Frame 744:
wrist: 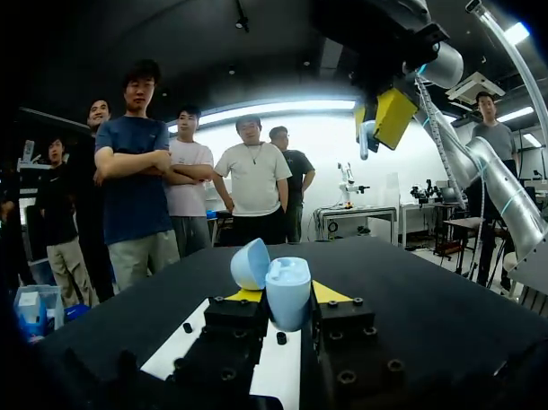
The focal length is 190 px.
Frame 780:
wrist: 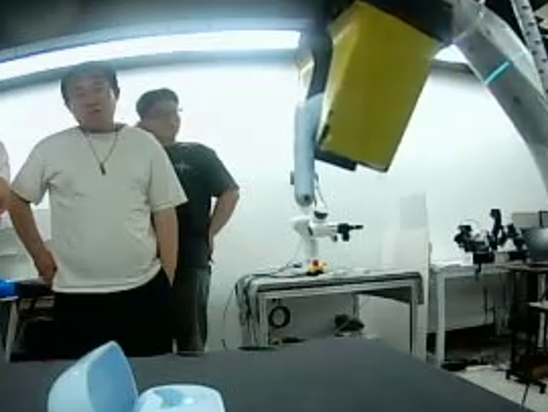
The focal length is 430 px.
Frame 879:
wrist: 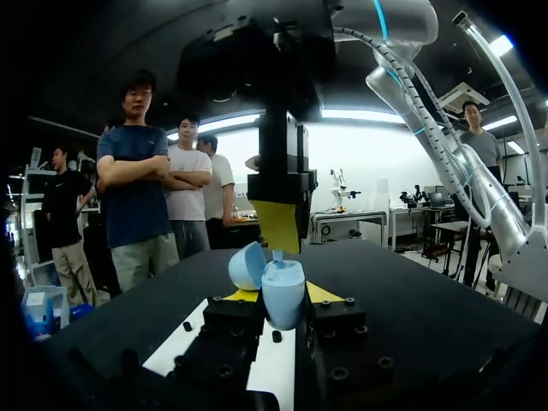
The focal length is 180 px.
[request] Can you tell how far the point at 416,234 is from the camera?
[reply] Approx. 9.9 feet
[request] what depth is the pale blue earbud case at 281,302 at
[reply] Approx. 0.3 feet
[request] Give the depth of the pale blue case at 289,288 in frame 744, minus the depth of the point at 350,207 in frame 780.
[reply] -10.2 feet
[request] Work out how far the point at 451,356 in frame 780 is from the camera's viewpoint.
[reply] Approx. 10.2 feet
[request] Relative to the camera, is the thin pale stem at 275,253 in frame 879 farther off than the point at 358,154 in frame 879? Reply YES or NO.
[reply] NO
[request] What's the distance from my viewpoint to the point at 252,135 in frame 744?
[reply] Approx. 4.5 feet
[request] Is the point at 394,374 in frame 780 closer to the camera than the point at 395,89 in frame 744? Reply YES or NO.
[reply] NO
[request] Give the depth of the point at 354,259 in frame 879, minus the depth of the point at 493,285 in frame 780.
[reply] -9.8 feet
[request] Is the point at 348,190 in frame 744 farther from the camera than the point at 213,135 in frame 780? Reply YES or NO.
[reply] NO
